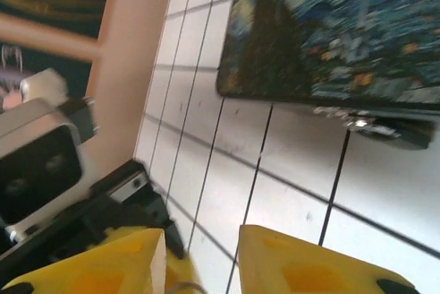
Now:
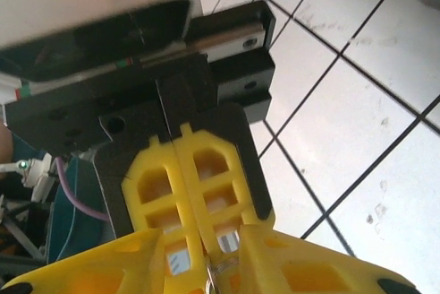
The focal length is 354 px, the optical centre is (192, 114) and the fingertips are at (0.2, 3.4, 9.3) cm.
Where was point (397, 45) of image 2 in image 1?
[291, 150]
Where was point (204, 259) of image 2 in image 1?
out of view
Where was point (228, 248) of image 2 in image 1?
out of view
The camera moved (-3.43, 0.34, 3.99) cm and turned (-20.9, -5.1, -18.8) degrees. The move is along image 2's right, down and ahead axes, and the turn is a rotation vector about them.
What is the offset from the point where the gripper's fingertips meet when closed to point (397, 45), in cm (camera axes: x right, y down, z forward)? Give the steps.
Match in image 1: (291, 150)
Lens distortion: small
Without the rotation = (291, 150) rotated by (20.9, 5.1, 18.8) degrees = (331, 57)
Shift in x = 331 - 397 = -66 px
Pixels from centre = 331 - 192 = 139 px
Depth = (focal length × move right - pixels from centre × move ahead) / shift = (354 × (-3.43) - 139 × 3.99) / (-66) = (-1214.22 - 554.61) / (-66) = -1768.83 / (-66) = 26.8 cm
Right of the camera = (x - centre x) × depth / focal length = (397 - 192) × 26.8 / 354 = 15.5 cm
Down from the camera = (y - centre y) × depth / focal length = (45 - 114) × 26.8 / 354 = -5.2 cm
Offset = (right, down, depth) - fingertips = (15.5, -5.2, 26.8) - (0.2, 3.4, 9.3) = (15.3, -8.6, 17.5) cm
Between the fingers? no
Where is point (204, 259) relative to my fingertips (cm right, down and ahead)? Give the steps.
Match in image 1: out of view, so can't triangulate
Depth ≈ 11.1 cm
Right of the camera = (x - centre x) × depth / focal length = (204 - 192) × 11.1 / 354 = 0.4 cm
Down from the camera = (y - centre y) × depth / focal length = (259 - 114) × 11.1 / 354 = 4.5 cm
Offset = (right, down, depth) - fingertips = (0.4, 4.5, 11.1) - (0.2, 3.4, 9.3) = (0.2, 1.1, 1.8) cm
Between the fingers? no
